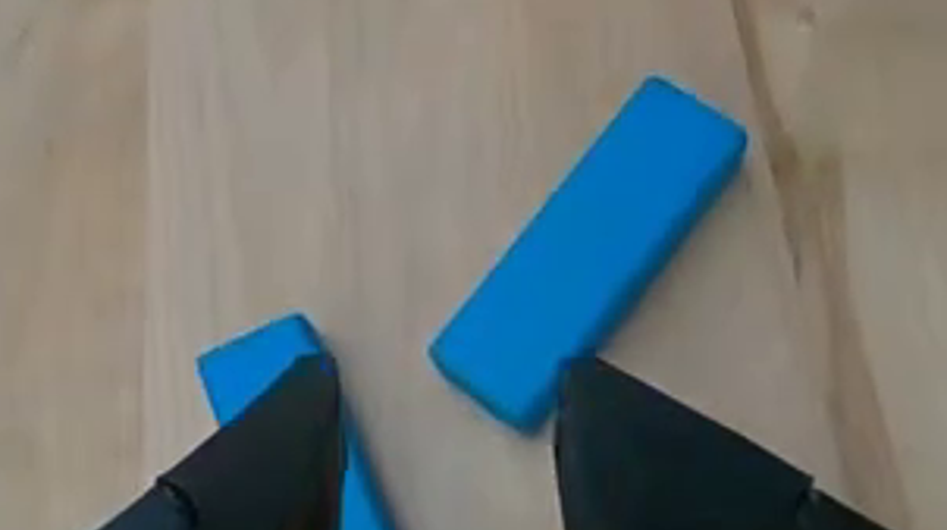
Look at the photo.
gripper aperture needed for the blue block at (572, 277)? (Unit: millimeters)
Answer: Just about 25 millimeters.
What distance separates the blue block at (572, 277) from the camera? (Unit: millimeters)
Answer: It's about 201 millimeters away.
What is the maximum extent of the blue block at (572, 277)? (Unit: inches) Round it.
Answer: It's about 3 inches long.
